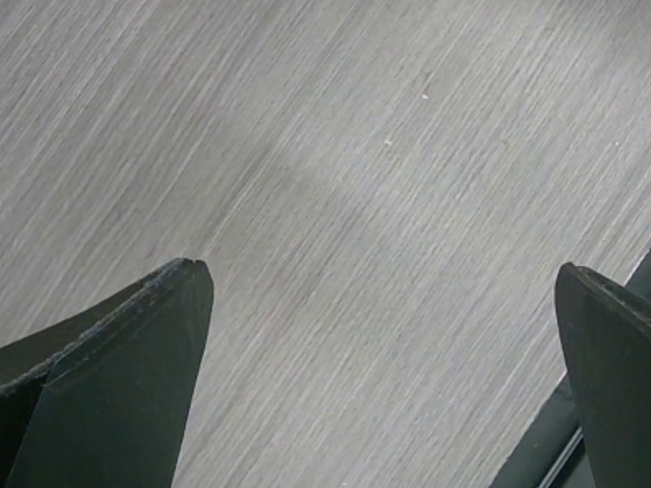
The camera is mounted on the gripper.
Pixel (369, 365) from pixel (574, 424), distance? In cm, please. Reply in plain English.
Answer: Pixel (369, 365) and pixel (574, 424) are 14.8 centimetres apart.
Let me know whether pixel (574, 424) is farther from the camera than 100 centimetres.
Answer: no
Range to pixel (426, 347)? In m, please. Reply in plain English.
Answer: Measured from the camera, pixel (426, 347) is 0.387 metres away.
